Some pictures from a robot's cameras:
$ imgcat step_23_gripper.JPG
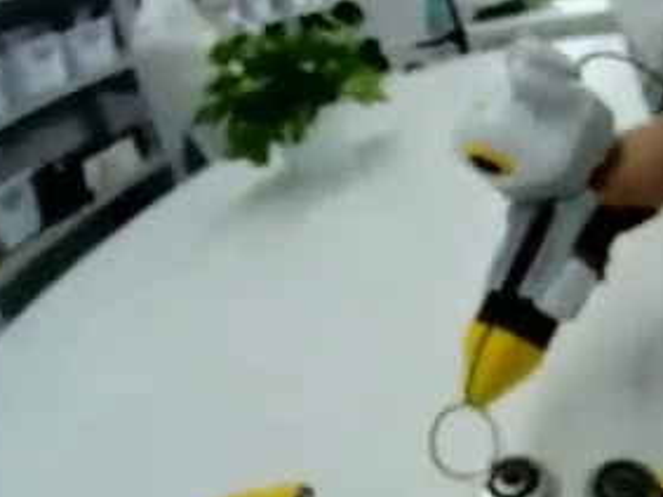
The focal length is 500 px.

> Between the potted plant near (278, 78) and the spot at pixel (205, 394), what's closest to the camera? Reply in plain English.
That's the spot at pixel (205, 394).
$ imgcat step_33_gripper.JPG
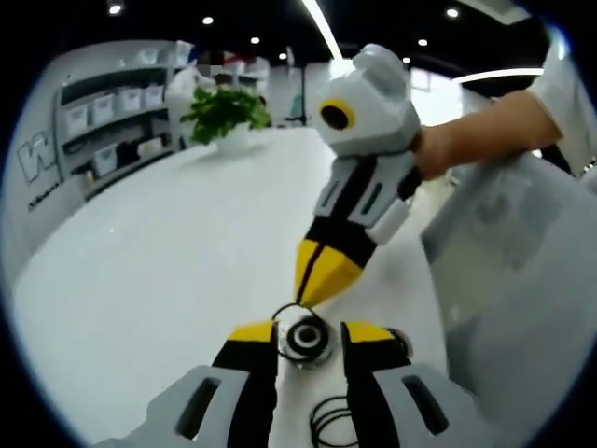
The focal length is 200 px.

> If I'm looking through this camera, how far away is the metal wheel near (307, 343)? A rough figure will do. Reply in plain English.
Its depth is about 125 millimetres.
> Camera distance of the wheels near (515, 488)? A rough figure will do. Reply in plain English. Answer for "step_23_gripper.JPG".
Close to 239 millimetres.
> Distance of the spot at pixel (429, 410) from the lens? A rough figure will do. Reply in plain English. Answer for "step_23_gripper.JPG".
Around 345 millimetres.
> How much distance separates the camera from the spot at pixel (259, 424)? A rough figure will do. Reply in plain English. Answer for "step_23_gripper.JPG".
Close to 401 millimetres.
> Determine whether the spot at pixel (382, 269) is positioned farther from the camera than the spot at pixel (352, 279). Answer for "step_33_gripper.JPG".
Yes.
